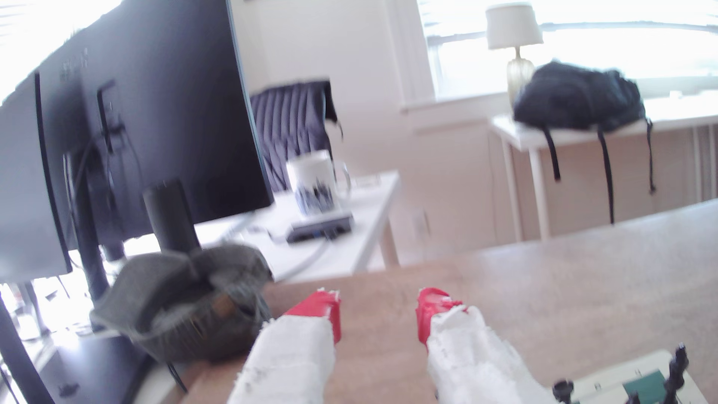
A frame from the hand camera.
Operator: What's the camera's distance to the spot at (466, 69)?
Robot: Somewhere near 2.03 metres.
Operator: What distance is the spot at (481, 188) from the camera at?
Robot: I'd estimate 2.13 metres.
Operator: What distance separates the spot at (366, 33) from the camera?
Robot: I'd say 1.95 metres.
Operator: What distance separates the spot at (400, 73) from the camera?
Robot: That's 2.00 metres.
Operator: depth from camera for the spot at (528, 231)
Robot: 2.07 metres, roughly.
Operator: I need to know: is the spot at (322, 71) over 4 metres from the camera? Yes or no?
Robot: no
Operator: What distance separates the spot at (482, 133) from the camera?
Robot: About 2.06 metres.
